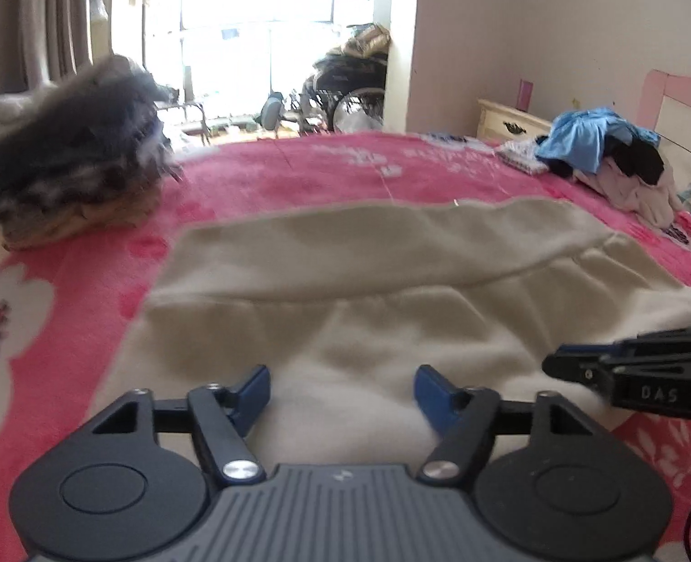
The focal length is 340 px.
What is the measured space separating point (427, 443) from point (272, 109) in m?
2.365

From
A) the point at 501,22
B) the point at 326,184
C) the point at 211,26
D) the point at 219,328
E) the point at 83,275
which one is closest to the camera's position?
the point at 219,328

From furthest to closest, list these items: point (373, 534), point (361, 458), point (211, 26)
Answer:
point (211, 26) → point (361, 458) → point (373, 534)

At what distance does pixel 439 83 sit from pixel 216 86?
2214 millimetres

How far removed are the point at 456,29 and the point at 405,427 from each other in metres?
1.936

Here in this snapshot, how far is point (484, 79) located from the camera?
4.965 feet

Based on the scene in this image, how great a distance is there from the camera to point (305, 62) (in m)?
2.781

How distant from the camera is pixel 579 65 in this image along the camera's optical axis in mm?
1174

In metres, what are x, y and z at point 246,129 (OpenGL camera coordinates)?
(-0.902, 1.391, -2.792)

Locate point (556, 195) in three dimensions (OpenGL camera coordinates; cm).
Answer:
(40.4, 16.6, -54.1)

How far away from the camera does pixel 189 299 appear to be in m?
0.189

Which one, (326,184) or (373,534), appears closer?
(373,534)

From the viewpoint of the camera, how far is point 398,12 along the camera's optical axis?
56.50 inches

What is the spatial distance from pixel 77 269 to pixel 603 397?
17.05 inches

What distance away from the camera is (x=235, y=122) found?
110.22 inches

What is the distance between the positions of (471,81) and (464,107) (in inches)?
6.57

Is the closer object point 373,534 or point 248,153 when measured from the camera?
point 373,534

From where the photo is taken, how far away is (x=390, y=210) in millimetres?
268

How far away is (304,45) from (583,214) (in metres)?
3.293

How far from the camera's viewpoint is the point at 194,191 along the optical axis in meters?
0.410

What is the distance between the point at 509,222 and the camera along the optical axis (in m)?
0.287

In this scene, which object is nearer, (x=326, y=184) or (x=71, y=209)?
(x=71, y=209)

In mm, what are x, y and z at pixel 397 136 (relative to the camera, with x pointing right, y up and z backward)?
(113, 315, -686)
